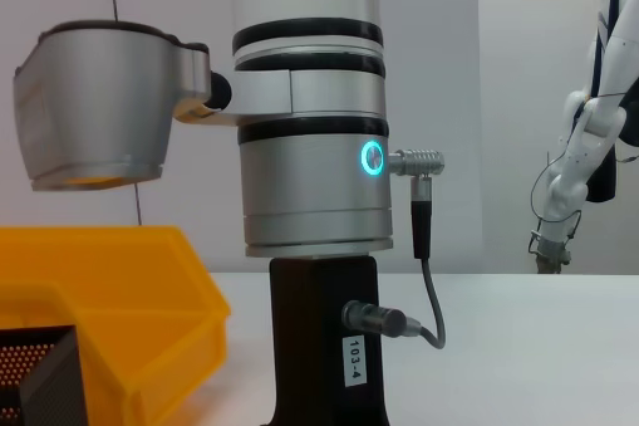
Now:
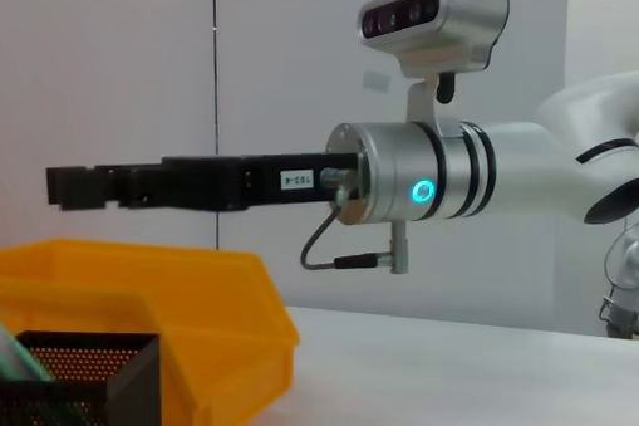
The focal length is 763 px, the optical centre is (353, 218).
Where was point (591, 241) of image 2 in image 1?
[517, 178]
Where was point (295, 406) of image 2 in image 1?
[232, 377]
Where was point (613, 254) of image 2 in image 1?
[538, 189]
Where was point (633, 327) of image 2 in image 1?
[561, 257]
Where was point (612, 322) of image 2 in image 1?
[540, 254]
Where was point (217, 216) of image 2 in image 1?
[136, 187]
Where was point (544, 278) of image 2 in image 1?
[472, 222]
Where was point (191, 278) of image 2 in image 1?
[109, 258]
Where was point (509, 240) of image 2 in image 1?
[435, 188]
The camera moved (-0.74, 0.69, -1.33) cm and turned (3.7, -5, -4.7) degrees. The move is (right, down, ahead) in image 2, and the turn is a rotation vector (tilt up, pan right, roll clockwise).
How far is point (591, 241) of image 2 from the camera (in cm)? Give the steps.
Match in image 1: (517, 178)
Lens distortion: small
Without the rotation = (517, 178) rotated by (-3.7, 5, 4.7) degrees = (589, 244)
Disparity in y = 244 − 241 = 3 px, too small to triangulate
Depth by eye ≈ 246.1 cm
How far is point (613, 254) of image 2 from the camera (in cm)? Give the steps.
Match in image 1: (538, 189)
Lens distortion: small
Without the rotation = (538, 189) rotated by (-3.7, 5, 4.7) degrees = (610, 257)
Disparity in x = 610 − 613 = -3 px, too small to triangulate
Depth by eye ≈ 216.7 cm
